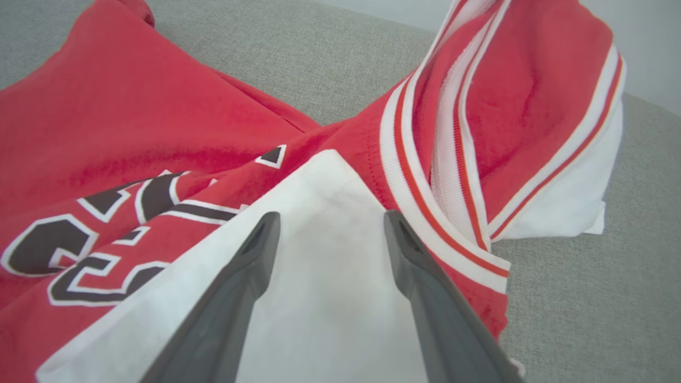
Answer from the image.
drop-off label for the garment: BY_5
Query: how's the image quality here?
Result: a bit hazy and washed out
Query: Find the depth of pixel (x=604, y=316). Answer in cm. Tell me briefly.
Result: 15 cm from the camera.
Query: Pixel (x=218, y=81) and pixel (x=437, y=311): which one is nearer to the camera? Tell me briefly.
Result: Should be pixel (x=437, y=311).
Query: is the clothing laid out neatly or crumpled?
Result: crumpled, loosely bunched up
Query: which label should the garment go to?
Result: The garment should go to BY_5.
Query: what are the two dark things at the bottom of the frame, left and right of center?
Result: the gripper's fingers
Query: Given pixel (x=136, y=206) and the red jersey at (x=107, y=107), return the one closer to the camera. Tell me briefly.
Result: Pixel (x=136, y=206), it seems.
Query: Please tell me the depth of pixel (x=76, y=226) as seen from the camera. Answer in cm. Tell me briefly.
Result: 11 cm, roughly.
